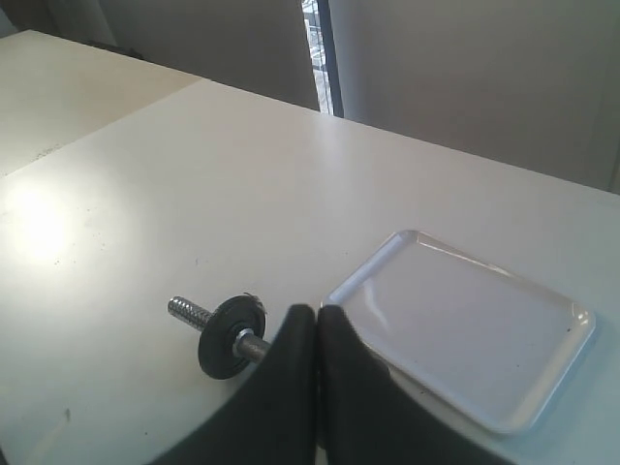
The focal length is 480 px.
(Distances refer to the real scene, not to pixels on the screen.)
point 604,148 → point 521,385 length: 29.7 inches
point 604,148 vs point 466,234 closest: point 466,234
depth of point 521,385: 18.9 inches
